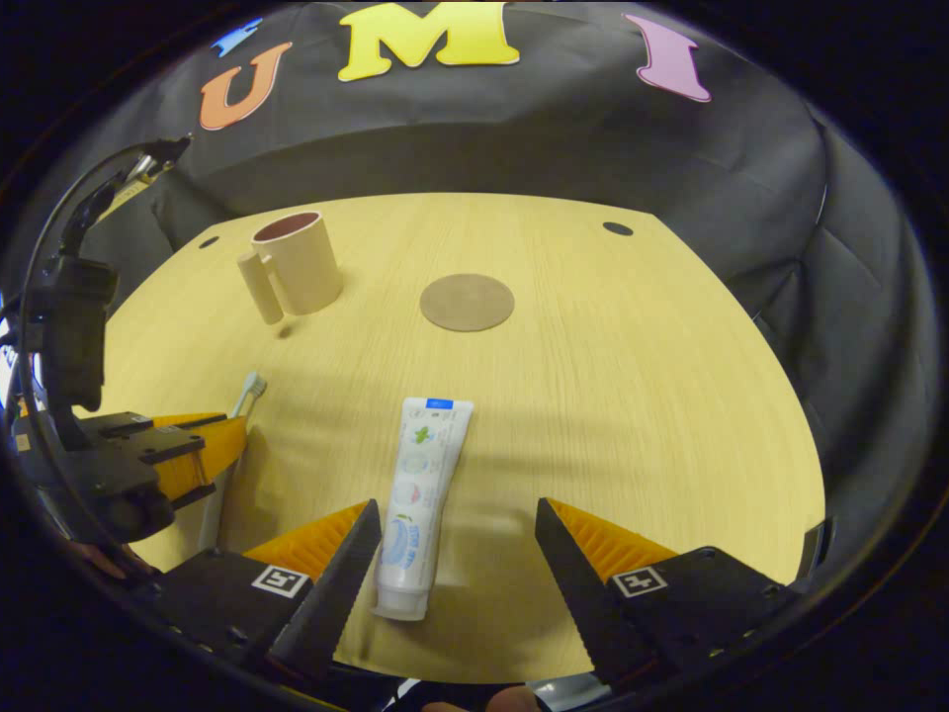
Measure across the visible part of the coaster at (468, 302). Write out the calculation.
Actual size ≈ 9.3 cm
Edge pixels: (419, 302), (514, 302)
Size in the image = 514 − 419 = 95 px
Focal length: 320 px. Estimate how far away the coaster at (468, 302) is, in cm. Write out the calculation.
Distance from the camera = focal length × actual size / size in the image = 320 × 9.3 / 95 = 31.3 cm
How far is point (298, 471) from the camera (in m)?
0.187
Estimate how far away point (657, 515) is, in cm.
16.4
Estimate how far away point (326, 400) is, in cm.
22.8
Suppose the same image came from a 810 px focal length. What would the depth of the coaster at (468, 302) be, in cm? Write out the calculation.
Distance from the camera = focal length × actual size / size in the image = 810 × 9.3 / 95 = 79.3 cm
